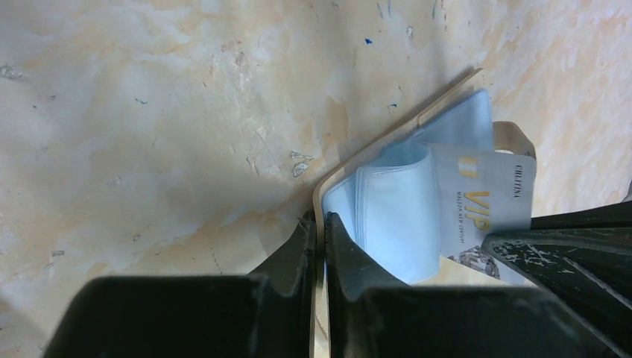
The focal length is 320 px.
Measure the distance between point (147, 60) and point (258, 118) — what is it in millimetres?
42

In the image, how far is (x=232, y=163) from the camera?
0.412 ft

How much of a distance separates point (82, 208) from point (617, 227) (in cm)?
19.6

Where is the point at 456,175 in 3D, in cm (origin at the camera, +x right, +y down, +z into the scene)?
(6.7, -0.2, 16.0)

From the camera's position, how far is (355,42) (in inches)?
5.48

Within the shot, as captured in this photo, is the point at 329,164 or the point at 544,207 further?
the point at 544,207

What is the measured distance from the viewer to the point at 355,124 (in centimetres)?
15.3

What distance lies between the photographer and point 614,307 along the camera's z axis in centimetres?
13.1

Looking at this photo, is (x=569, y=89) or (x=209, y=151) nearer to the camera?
(x=209, y=151)

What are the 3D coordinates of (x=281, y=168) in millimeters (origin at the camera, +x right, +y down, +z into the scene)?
(-17, -4, 138)

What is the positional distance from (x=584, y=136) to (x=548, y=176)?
2.50 inches

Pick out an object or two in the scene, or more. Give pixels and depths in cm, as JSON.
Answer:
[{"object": "credit card", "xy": [484, 201], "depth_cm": 15.6}]

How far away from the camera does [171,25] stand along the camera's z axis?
10.1cm

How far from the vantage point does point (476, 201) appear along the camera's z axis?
0.159 metres

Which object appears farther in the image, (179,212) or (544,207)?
(544,207)

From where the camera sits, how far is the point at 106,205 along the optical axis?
106 millimetres

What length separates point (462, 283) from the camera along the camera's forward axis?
10.02 inches

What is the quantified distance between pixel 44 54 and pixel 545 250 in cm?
19.4
